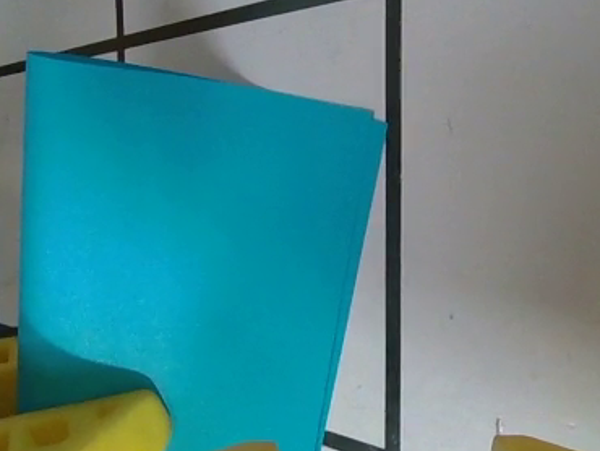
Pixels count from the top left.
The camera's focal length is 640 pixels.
Prompt: Point x=78, y=171 — depth?
Response: It's roughly 15 cm from the lens.

Prompt: How much more remote from the camera is point x=255, y=172 than point x=406, y=55?
Response: Depth difference is 2 cm.

Prompt: I'm trying to figure out how much farther back point x=140, y=313 is than point x=401, y=104. Any idea?
Response: Depth difference is 3 cm.

